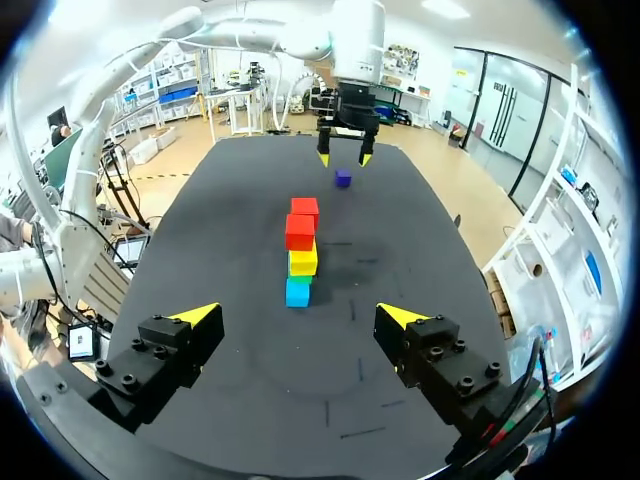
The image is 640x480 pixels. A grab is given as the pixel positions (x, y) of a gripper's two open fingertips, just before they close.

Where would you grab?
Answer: [[331, 180], [352, 181]]

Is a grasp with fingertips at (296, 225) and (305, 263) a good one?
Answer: No

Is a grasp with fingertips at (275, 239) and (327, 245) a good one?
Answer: Yes

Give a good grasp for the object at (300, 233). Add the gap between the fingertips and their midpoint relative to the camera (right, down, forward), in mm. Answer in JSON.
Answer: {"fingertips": [[278, 236], [325, 238]], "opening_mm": 58, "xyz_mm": [-5, 6, 256]}

